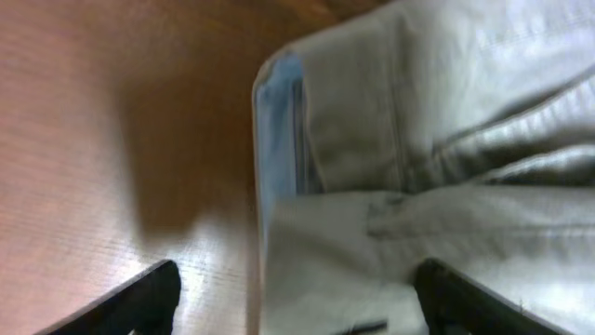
what's the real distance the spot at 428,115 to the spot at 75,243
Reply in plain English.
Going straight from the spot at 428,115 to the spot at 75,243 covers 0.148 m.

I'm checking: the spot at 75,243 further than 0.069 m from the camera?
Yes

I need the actual distance from the spot at 178,287 to the spot at 529,205, not the on-screen one. Reply in plain English.
The spot at 178,287 and the spot at 529,205 are 0.135 m apart.

